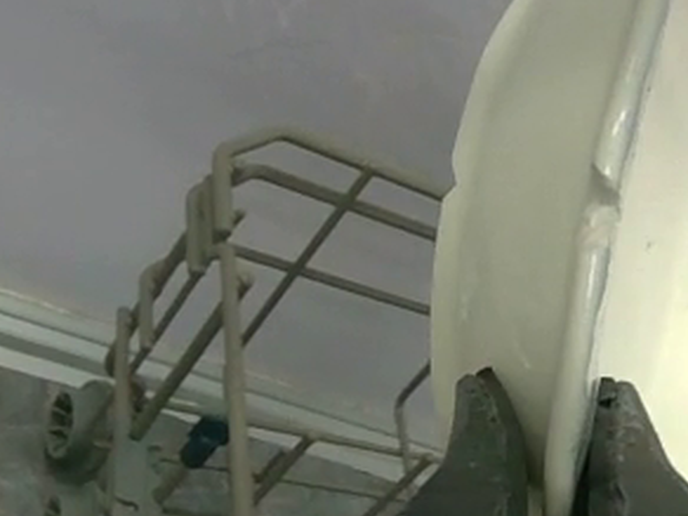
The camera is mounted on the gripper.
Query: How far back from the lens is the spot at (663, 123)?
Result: The spot at (663, 123) has a depth from the camera of 16.6cm.
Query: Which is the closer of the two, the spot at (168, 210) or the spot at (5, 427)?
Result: Comparing the spot at (168, 210) and the spot at (5, 427), the smaller distance from the camera belongs to the spot at (5, 427).
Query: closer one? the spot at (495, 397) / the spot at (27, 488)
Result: Looking at the spot at (495, 397) and the spot at (27, 488), the camera sits closer to the spot at (495, 397).
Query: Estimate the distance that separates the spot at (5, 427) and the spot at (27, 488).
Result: Between the spot at (5, 427) and the spot at (27, 488), the distance is 2.8cm.
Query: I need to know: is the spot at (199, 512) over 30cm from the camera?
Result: yes
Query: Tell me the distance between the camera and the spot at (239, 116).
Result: From the viewpoint of this photo, the spot at (239, 116) is 47.0cm away.
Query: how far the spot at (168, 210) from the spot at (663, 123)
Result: The distance from the spot at (168, 210) to the spot at (663, 123) is 36.4cm.
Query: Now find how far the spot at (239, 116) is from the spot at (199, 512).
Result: The Euclidean distance from the spot at (199, 512) to the spot at (239, 116) measures 17.0cm.
